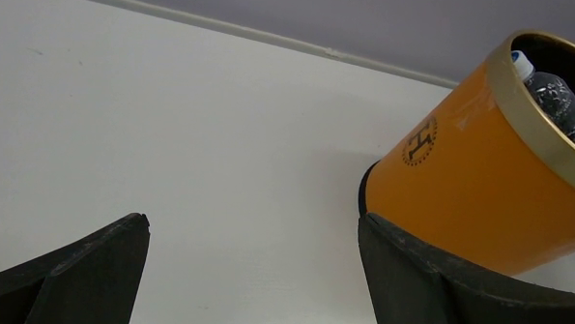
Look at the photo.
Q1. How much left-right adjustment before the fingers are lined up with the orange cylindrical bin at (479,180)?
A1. 21.4cm right

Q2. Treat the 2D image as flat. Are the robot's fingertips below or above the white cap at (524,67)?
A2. below

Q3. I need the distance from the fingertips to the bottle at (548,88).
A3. around 36.6cm

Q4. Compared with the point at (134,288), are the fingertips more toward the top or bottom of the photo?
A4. top

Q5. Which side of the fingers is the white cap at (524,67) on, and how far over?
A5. 25.4cm right

